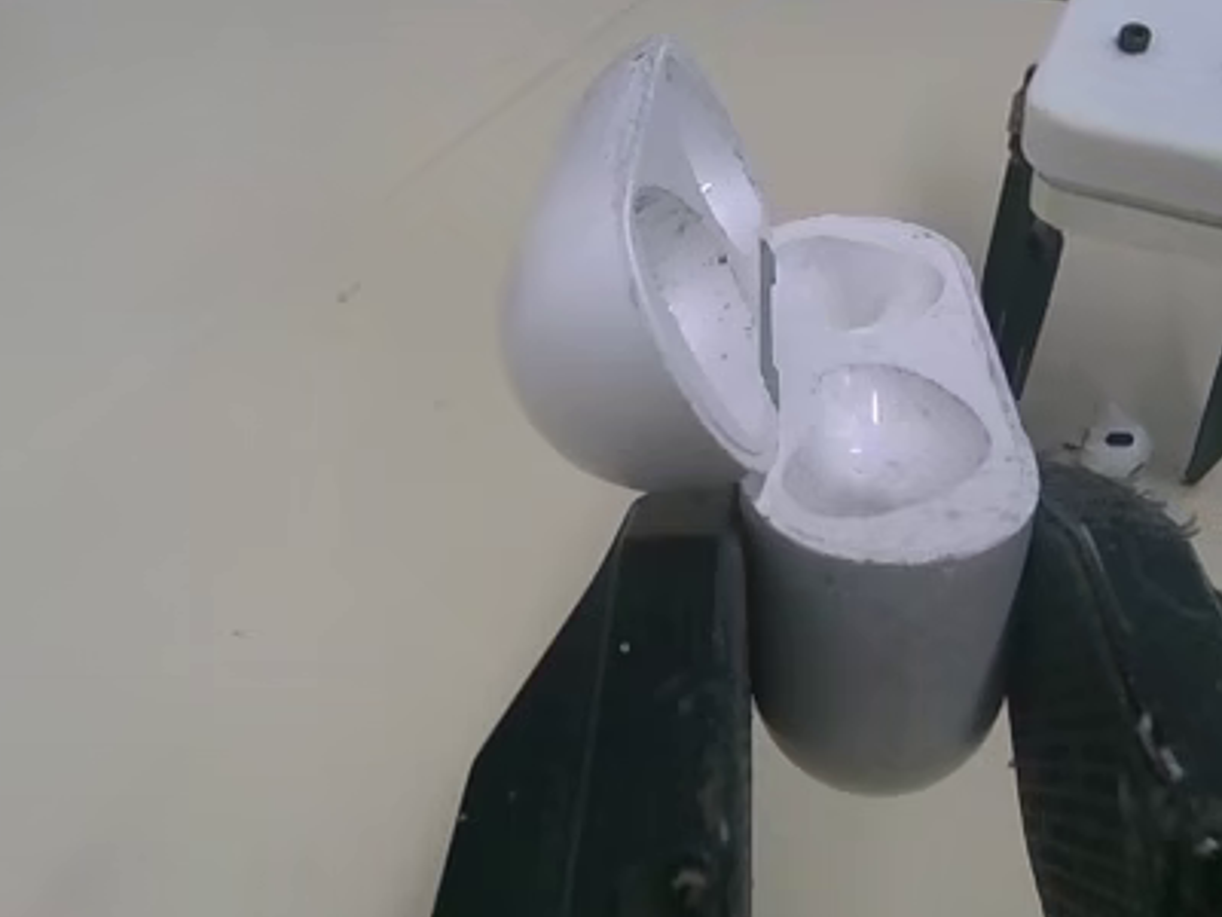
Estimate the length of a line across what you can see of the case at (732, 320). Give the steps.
Physical size ≈ 4.8 cm
Edge pixels: (574, 116), (998, 665)
Size in the image = sqrt((998 - 574)^2 + (665 - 116)^2) = 694 px
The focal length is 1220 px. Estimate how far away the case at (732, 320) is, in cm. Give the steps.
Depth = focal length * physical size / size in the image = 1220 * 4.8 / 694 = 8.4 cm
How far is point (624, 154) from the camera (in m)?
0.081
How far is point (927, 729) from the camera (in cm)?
8.3
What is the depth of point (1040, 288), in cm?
24.8
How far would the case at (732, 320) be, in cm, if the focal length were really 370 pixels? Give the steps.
Depth = focal length * physical size / size in the image = 370 * 4.8 / 694 = 2.6 cm
